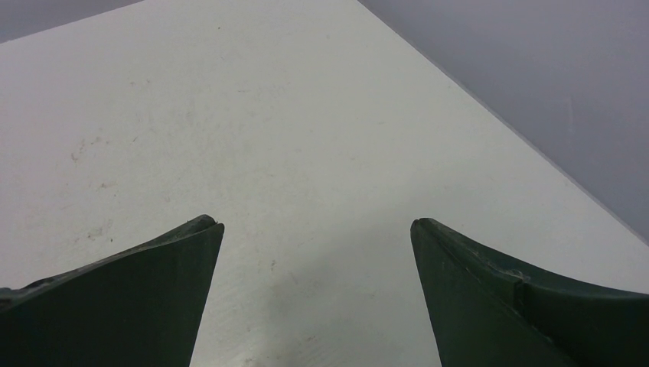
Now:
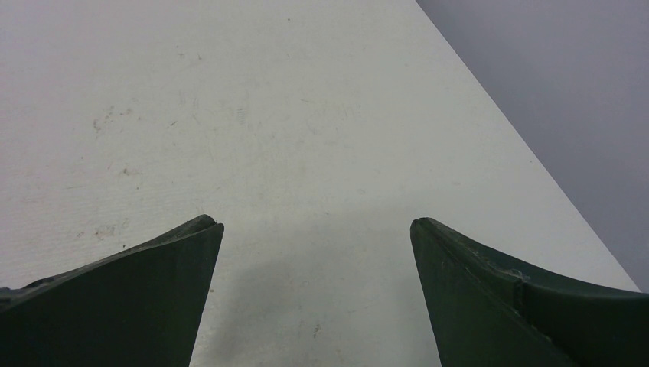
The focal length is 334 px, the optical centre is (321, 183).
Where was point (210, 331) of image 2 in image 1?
hidden
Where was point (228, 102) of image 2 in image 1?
[177, 110]
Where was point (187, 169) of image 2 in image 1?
[151, 171]
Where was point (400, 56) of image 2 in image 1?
[321, 30]
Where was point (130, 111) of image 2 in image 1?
[99, 138]
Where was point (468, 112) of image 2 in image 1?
[388, 61]
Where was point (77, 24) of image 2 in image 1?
[43, 82]
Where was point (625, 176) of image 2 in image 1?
[531, 76]
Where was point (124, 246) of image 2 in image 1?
[111, 240]
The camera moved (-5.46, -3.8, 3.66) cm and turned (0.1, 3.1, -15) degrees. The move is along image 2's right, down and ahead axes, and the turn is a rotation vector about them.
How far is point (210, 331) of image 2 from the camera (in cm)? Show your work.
Same point in image 1: hidden, so can't triangulate
Depth by eye: about 17.6 cm
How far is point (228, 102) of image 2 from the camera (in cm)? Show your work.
Same point in image 1: (177, 110)
Lens distortion: small
With the camera's turn undone = (177, 110) rotated by (-0.1, -3.1, 15) degrees = (180, 71)
Parallax in x = 180 - 228 = -48 px
Pixels from centre = 180 - 321 = -141 px
Depth = (focal length * move right - pixels from centre * move ahead) / parallax = (334 * (-5.46) - (-141) * 3.66) / (-48) = (-1823.64 - (-516.06)) / (-48) = -1307.58 / (-48) = 27.2 cm
